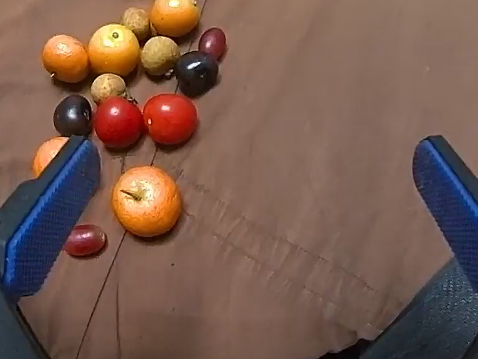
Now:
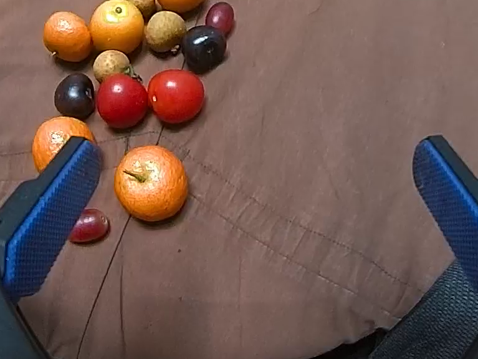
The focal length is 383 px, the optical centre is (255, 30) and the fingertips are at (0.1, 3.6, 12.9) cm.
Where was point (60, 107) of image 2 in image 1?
[59, 127]
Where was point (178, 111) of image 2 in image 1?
[172, 133]
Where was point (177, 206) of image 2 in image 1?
[171, 224]
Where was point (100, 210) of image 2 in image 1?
[98, 225]
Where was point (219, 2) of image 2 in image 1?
[211, 27]
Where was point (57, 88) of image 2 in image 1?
[56, 108]
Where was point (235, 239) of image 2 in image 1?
[225, 254]
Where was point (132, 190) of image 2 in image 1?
[128, 207]
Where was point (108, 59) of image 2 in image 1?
[105, 82]
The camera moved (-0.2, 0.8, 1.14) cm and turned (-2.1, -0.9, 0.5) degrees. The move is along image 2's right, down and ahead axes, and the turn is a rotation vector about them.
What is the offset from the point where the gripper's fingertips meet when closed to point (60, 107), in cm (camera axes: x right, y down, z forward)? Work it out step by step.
Match in image 1: (59, 127)
Lens distortion: too large to triangulate
Depth by eye ≈ 21.3 cm
Right of the camera ≈ -12.1 cm
Down from the camera ≈ 4.7 cm
Offset = (right, down, depth) − fingertips = (-12.1, 4.7, 21.3) − (0.1, 3.6, 12.9) = (-12.2, 1.1, 8.4) cm
Would closing now pinch that exact spot? no
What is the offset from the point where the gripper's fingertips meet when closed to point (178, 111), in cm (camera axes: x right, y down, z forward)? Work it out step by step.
Match in image 1: (172, 133)
Lens distortion: small
Corrected for the turn = (172, 133) rotated by (2.1, 0.9, -0.5) degrees = (180, 118)
Shift in y = 118 − 111 = 7 px, too small to triangulate
Depth by eye ≈ 21.0 cm
Right of the camera ≈ -4.3 cm
Down from the camera ≈ 4.6 cm
Offset = (right, down, depth) − fingertips = (-4.3, 4.6, 21.0) − (0.1, 3.6, 12.9) = (-4.4, 1.0, 8.1) cm
Would closing now pinch that exact spot? no
